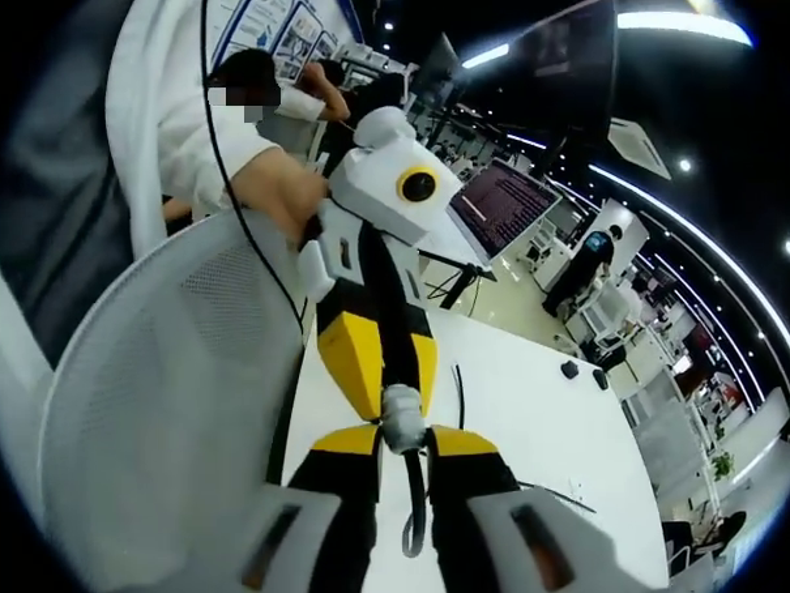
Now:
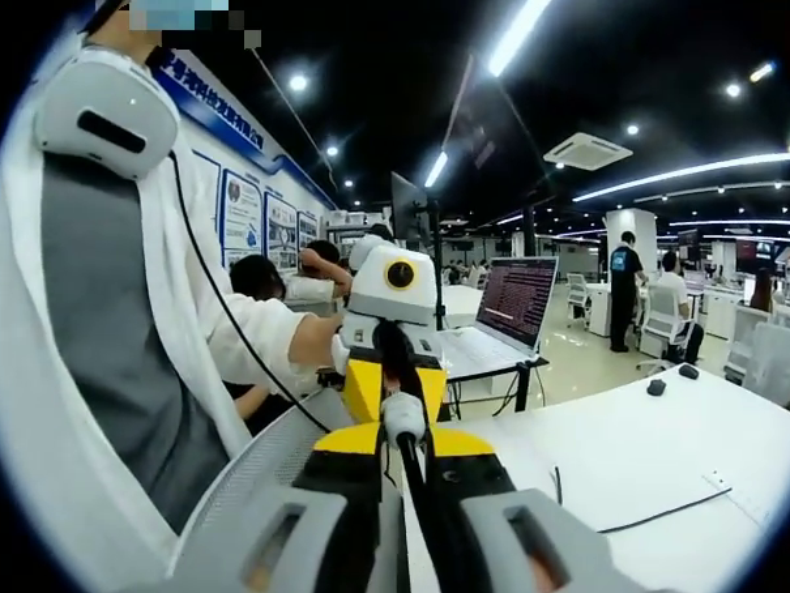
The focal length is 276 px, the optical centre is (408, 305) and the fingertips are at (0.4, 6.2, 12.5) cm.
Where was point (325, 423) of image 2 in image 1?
[259, 243]
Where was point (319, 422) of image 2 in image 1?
[252, 238]
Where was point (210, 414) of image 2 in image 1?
[129, 204]
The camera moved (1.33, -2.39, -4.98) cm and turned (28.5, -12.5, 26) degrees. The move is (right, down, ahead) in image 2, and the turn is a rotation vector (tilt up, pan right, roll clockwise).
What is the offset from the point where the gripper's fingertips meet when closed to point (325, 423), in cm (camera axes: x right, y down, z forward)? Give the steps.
Match in image 1: (259, 243)
Lens distortion: too large to triangulate
Estimated depth ≈ 31.5 cm
Right of the camera ≈ -10.5 cm
Down from the camera ≈ 15.0 cm
Offset = (right, down, depth) − fingertips = (-10.5, 15.0, 31.5) − (0.4, 6.2, 12.5) = (-10.9, 8.8, 19.0) cm
Would closing now pinch that exact spot? no
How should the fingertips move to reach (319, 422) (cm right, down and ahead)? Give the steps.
Match in image 1: (252, 238)
Lens distortion: too large to triangulate
Estimated depth ≈ 30.5 cm
Right of the camera ≈ -11.0 cm
Down from the camera ≈ 14.4 cm
Offset = (right, down, depth) − fingertips = (-11.0, 14.4, 30.5) − (0.4, 6.2, 12.5) = (-11.4, 8.2, 18.0) cm
Would closing now pinch that exact spot? no
